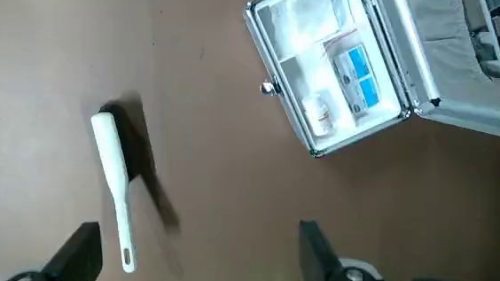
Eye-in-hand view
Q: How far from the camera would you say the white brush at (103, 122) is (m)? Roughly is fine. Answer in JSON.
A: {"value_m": 0.58}
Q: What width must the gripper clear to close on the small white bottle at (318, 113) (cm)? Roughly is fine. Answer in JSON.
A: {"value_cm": 3}
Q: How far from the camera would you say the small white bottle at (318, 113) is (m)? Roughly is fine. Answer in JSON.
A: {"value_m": 0.51}
